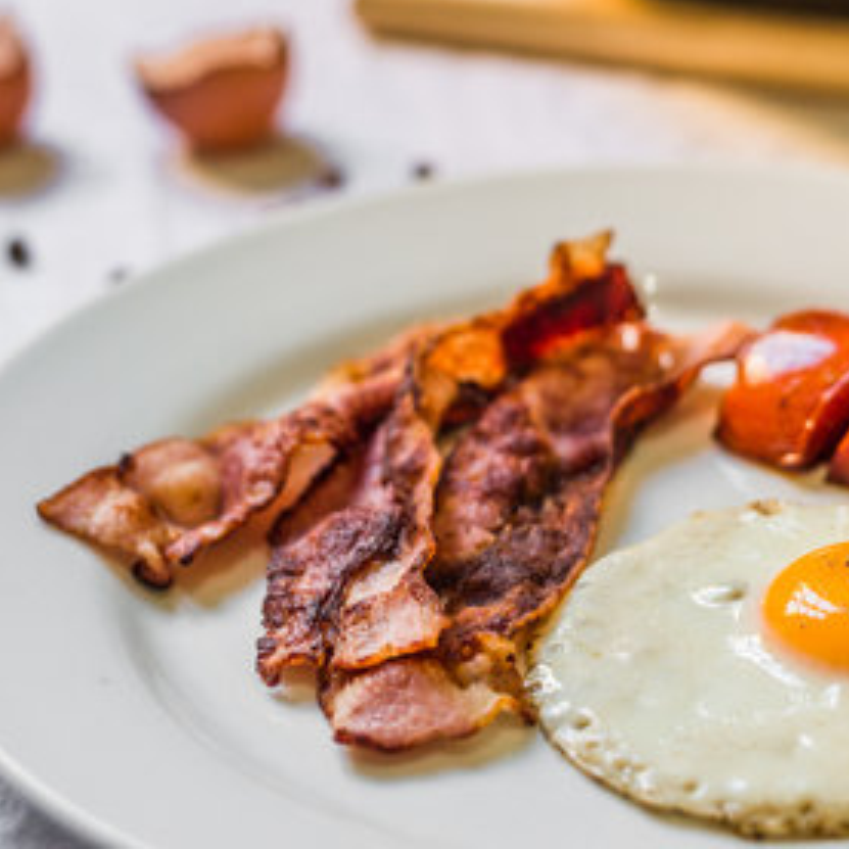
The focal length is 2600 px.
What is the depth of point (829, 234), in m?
0.631
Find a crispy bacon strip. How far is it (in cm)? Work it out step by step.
Pixel: (396, 479)
Edge pixels: (271, 685), (602, 234)
Span in the image = sqrt((602 - 271)**2 + (685 - 234)**2) = 559 px
Actual span ~ 11.4 cm
Depth = focal length * actual span / span in the image = 2600 * 11.4 / 559 = 53.0 cm
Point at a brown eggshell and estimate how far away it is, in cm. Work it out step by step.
Pixel: (222, 87)
Edge pixels: (151, 102), (289, 75)
Span in the image = sqrt((289 - 151)**2 + (102 - 75)**2) = 141 px
Actual span ~ 3.9 cm
Depth = focal length * actual span / span in the image = 2600 * 3.9 / 141 = 71.9 cm
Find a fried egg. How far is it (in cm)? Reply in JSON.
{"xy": [798, 669], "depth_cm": 48.6}
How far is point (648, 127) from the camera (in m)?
0.736
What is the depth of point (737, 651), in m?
0.492
